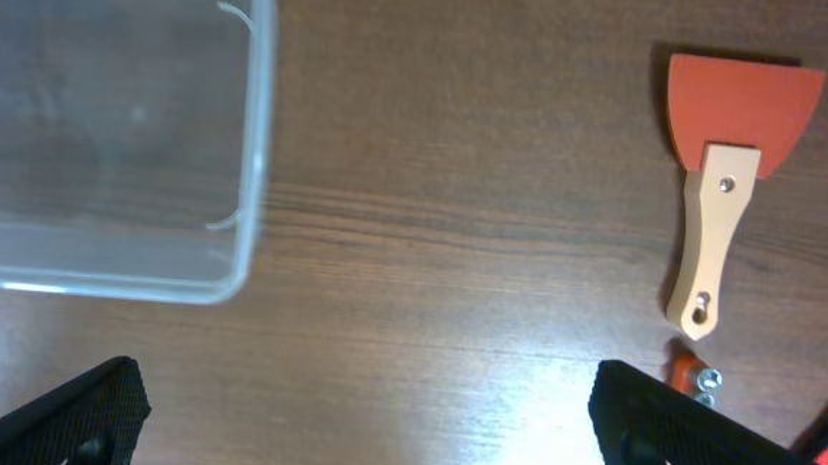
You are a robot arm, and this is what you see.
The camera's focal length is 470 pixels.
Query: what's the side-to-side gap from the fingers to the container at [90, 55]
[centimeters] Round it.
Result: 18 to the left
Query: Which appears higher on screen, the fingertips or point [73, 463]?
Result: the fingertips
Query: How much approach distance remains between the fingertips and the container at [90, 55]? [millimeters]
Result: 247
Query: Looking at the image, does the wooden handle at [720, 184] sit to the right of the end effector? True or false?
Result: true
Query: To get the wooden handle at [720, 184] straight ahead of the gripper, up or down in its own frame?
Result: down
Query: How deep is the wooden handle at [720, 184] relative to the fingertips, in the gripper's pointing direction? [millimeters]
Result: 211
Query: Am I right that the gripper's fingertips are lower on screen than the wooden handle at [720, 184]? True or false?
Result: true
